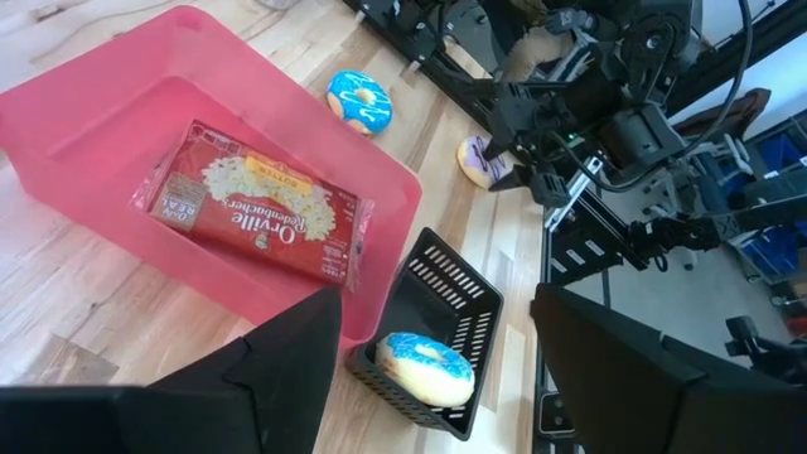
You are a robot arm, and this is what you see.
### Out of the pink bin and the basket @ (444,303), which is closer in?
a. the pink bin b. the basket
a.

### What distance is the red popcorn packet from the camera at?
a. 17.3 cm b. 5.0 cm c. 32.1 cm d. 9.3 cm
c.

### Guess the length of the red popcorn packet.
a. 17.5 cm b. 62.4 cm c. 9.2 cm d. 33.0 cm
a.

